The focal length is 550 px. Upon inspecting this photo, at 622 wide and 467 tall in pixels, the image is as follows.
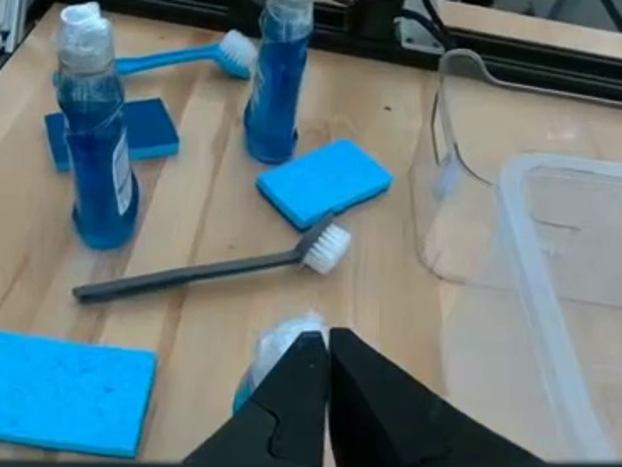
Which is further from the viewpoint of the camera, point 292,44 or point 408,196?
point 408,196

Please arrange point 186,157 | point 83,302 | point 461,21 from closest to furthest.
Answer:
point 83,302
point 186,157
point 461,21

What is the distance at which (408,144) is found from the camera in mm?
547

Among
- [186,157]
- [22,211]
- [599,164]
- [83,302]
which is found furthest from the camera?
[186,157]

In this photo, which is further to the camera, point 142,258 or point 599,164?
point 142,258

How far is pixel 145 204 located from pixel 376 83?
304mm

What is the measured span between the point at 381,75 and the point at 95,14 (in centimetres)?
38.2

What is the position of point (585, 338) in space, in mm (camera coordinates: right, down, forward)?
(207, 80, 425)

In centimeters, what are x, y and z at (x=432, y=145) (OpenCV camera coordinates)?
(11.7, -8.5, 54.6)

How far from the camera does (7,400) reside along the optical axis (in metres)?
0.295

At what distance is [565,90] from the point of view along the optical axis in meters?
0.657

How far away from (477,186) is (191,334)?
0.216 m

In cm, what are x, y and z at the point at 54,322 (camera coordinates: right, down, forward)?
(-17.1, 6.0, 34.8)

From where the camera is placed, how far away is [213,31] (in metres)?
0.617

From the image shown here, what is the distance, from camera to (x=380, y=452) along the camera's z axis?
0.226ft

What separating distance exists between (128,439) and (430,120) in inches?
16.97

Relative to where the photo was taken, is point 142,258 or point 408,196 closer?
point 142,258

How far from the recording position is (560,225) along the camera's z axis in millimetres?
358

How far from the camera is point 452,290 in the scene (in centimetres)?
43.4

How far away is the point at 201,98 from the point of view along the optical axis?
536 mm

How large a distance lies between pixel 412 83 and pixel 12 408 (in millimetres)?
507

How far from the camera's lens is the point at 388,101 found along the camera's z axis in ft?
1.932

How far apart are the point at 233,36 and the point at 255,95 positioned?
0.124 metres
